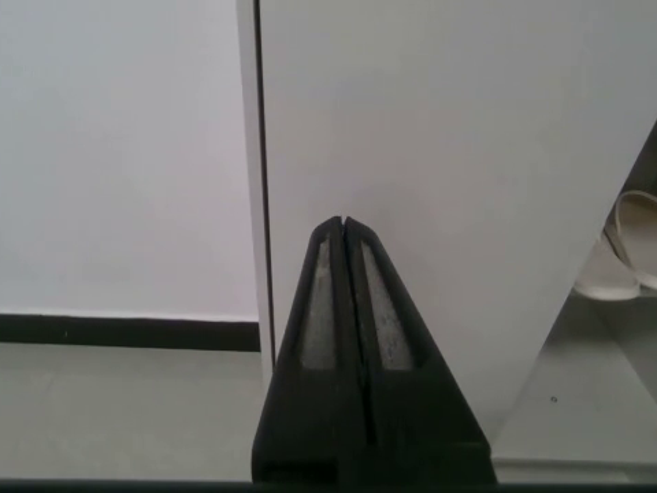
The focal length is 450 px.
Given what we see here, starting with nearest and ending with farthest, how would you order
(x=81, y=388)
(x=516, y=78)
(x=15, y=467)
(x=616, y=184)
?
1. (x=516, y=78)
2. (x=616, y=184)
3. (x=15, y=467)
4. (x=81, y=388)

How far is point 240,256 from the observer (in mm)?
729

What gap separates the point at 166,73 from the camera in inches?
21.94

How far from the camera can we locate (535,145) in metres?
0.31

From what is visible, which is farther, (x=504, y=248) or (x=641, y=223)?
(x=641, y=223)

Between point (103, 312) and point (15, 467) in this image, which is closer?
point (15, 467)

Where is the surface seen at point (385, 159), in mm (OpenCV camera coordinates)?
(37, -59, 306)

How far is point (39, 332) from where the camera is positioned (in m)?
0.81

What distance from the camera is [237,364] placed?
821 millimetres

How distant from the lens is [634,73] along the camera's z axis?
0.28 metres

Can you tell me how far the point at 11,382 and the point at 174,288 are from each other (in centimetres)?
34.9

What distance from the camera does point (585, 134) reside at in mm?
304

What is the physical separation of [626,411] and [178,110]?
28.88 inches

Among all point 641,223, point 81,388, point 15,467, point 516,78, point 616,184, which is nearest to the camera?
point 516,78

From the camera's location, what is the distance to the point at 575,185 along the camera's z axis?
327 millimetres

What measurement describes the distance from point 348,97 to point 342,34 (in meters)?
0.04

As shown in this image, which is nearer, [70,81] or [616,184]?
[616,184]

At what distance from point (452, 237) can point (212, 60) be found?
0.38m

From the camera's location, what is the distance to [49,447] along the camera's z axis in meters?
0.69

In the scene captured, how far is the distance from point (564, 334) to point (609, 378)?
0.283ft

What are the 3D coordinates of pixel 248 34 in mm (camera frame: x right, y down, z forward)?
(-45, -118, 250)

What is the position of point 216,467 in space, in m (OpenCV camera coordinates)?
(-0.174, 0.343, 0.680)

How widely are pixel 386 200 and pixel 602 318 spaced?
2.006ft
